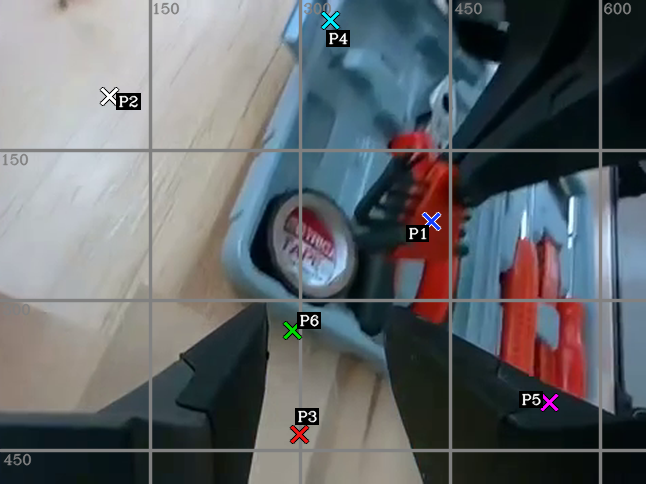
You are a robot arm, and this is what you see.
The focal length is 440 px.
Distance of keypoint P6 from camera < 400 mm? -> Yes.
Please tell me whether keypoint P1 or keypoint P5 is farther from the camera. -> Keypoint P1.
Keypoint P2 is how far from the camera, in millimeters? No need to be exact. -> 139 mm.
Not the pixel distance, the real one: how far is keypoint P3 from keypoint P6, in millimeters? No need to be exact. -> 39 mm.
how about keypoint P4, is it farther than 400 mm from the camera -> No.
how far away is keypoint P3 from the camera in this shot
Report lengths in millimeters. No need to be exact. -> 162 mm.
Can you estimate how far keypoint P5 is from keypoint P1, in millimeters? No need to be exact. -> 92 mm.
